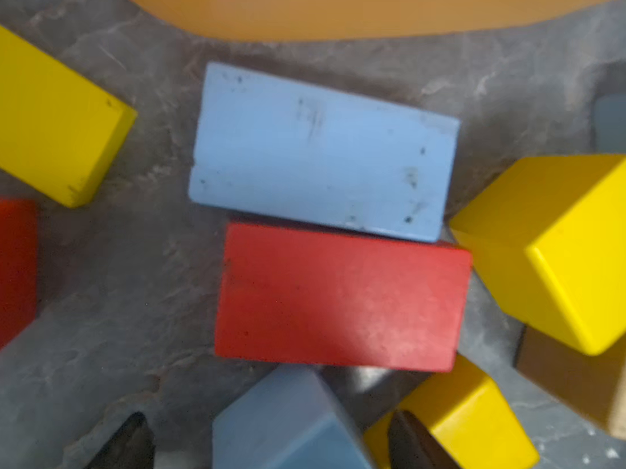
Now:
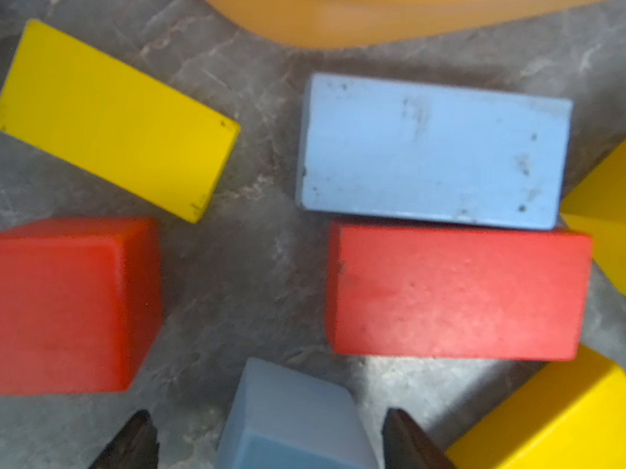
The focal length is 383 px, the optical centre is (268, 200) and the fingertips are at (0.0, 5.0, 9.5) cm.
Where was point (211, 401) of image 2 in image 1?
[85, 404]
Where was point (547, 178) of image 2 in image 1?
[433, 192]
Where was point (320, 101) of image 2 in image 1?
[213, 91]
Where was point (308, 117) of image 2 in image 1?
[200, 106]
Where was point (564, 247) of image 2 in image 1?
[445, 260]
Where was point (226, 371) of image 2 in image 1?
[105, 372]
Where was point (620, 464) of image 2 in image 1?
out of view
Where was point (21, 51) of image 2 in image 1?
out of view
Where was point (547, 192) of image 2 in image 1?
[432, 205]
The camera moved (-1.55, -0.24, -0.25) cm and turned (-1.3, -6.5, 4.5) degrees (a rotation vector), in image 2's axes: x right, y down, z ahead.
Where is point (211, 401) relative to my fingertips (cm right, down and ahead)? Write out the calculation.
Match in image 1: (85, 404)
Lens distortion: small
With the camera's turn undone = (85, 404) rotated by (1.3, 6.5, -4.5) degrees = (153, 396)
Disparity in x = 153 − 211 = -58 px
Pixels from centre = 153 − 268 = -115 px
Depth = (focal length × move right − pixels from centre × move ahead) / disparity = (383 × (-1.55) − (-115) × (-0.25)) / (-58) = (-593.65 − 28.75) / (-58) = -622.4 / (-58) = 10.7 cm
Right of the camera ≈ -1.6 cm
Down from the camera ≈ 5.3 cm
Offset = (right, down, depth) − fingertips = (-1.6, 5.3, 10.7) − (0.0, 5.0, 9.5) = (-1.6, 0.3, 1.2) cm
Is that point where the fingertips would close? maybe
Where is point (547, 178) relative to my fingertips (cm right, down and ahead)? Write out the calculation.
Match in image 1: (433, 192)
Lens distortion: small
With the camera's turn undone = (433, 192) rotated by (1.3, 6.5, -4.5) degrees = (486, 167)
Disparity in x = 486 − 547 = -61 px
Pixels from centre = 486 − 268 = 218 px
Depth = (focal length × move right − pixels from centre × move ahead) / disparity = (383 × (-1.55) − 218 × (-0.25)) / (-61) = (-593.65 − (-54.5)) / (-61) = -539.15 / (-61) = 8.8 cm
Right of the camera = (x − centre x) × depth / focal length = (547 − 268) × 8.8 / 383 = 6.4 cm
Down from the camera = (y − centre y) × depth / focal length = (178 − 200) × 8.8 / 383 = -0.5 cm
Offset = (right, down, depth) − fingertips = (6.4, -0.5, 8.8) − (0.0, 5.0, 9.5) = (6.4, -5.5, -0.7) cm
Is that point where the fingertips would close? no
